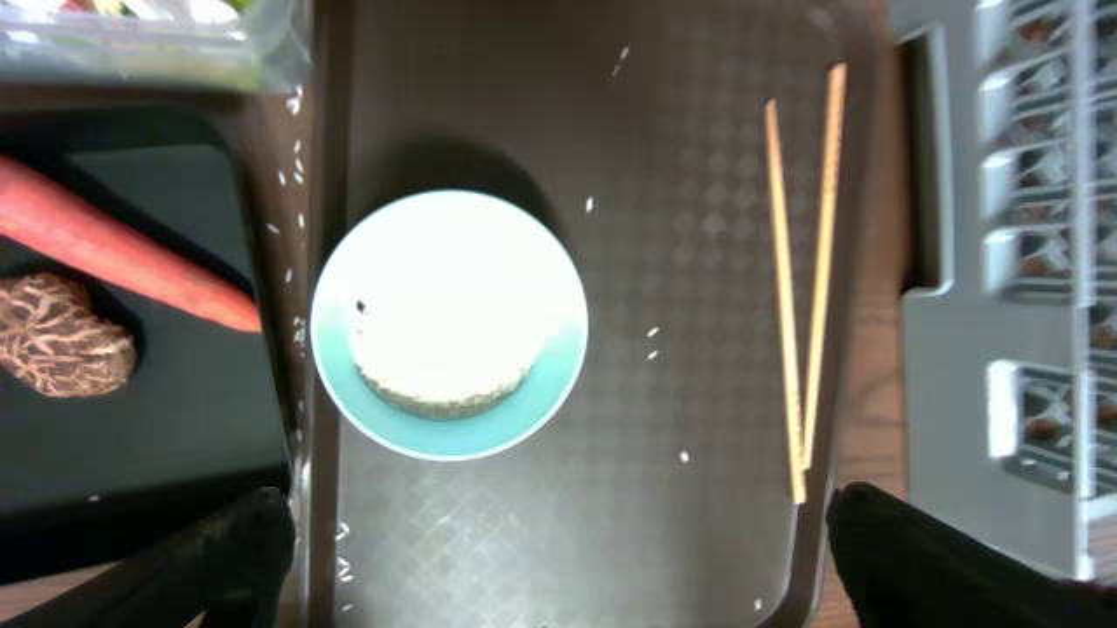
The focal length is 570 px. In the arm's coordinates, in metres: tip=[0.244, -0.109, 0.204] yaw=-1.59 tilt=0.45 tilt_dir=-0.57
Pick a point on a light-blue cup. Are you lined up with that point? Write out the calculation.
Light-blue cup: pixel (459, 438)
Where the gripper would land: (465, 351)
Error right in the image ≈ -0.004 m
Error up in the image ≈ -0.039 m
Image right, in the arm's axes = (cos(yaw), sin(yaw)) = (cos(-1.59), sin(-1.59)) = (-0.019, -1.000)
Image up, in the arm's axes = (-sin(yaw), cos(yaw)) = (1.000, -0.019)
Move = error right · image right + error up · image up = -0.004 · (-0.019, -1.000) + (-0.039) · (1.000, -0.019) = (-0.039, 0.005) m
New position = tip + move = (0.244, -0.109) + (-0.039, 0.005) = (0.205, -0.104) m
Distance to move = √((-0.039)² + 0.005²) = 0.039 m
Lined up (within 0.02 m)? 0.039 ≥ 0.02, so no
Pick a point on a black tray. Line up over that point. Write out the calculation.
Black tray: pixel (552, 105)
Where the gripper would land: (465, 351)
Error right in the image ≈ 0.047 m
Error up in the image ≈ 0.128 m
Image right, in the arm's axes = (cos(yaw), sin(yaw)) = (cos(-1.59), sin(-1.59)) = (-0.019, -1.000)
Image up, in the arm's axes = (-sin(yaw), cos(yaw)) = (1.000, -0.019)
Move = error right · image right + error up · image up = 0.047 · (-0.019, -1.000) + 0.128 · (1.000, -0.019) = (0.127, -0.049) m
New position = tip + move = (0.244, -0.109) + (0.127, -0.049) = (0.371, -0.158) m
Distance to move = √(0.127² + (-0.049)²) = 0.136 m
Lined up to begin with (within 0.02 m)? 0.136 ≥ 0.02, so no
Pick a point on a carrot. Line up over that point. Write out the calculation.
Carrot: pixel (47, 218)
Where the gripper would land: (465, 351)
Error right in the image ≈ -0.170 m
Error up in the image ≈ 0.062 m
Image right, in the arm's axes = (cos(yaw), sin(yaw)) = (cos(-1.59), sin(-1.59)) = (-0.019, -1.000)
Image up, in the arm's axes = (-sin(yaw), cos(yaw)) = (1.000, -0.019)
Move = error right · image right + error up · image up = -0.170 · (-0.019, -1.000) + 0.062 · (1.000, -0.019) = (0.065, 0.169) m
New position = tip + move = (0.244, -0.109) + (0.065, 0.169) = (0.309, 0.060) m
Distance to move = √(0.065² + 0.169²) = 0.181 m
Lined up to begin with (within 0.02 m)? 0.181 ≥ 0.02, so no
